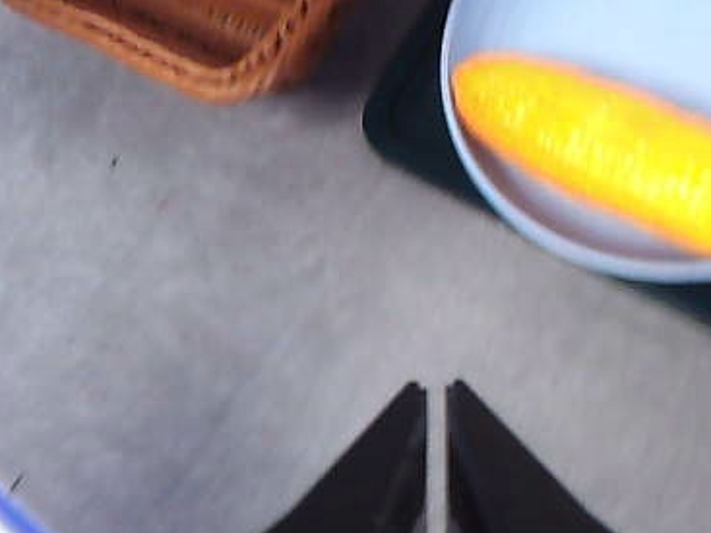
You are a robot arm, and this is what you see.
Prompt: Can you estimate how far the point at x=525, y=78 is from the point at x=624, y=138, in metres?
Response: 0.049

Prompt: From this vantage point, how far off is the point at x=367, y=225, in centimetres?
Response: 39.1

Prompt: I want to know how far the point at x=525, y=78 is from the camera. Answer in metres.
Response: 0.337

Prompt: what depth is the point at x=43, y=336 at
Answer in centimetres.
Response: 44.1

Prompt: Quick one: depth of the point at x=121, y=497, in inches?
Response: 15.6

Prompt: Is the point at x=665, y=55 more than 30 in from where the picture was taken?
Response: no

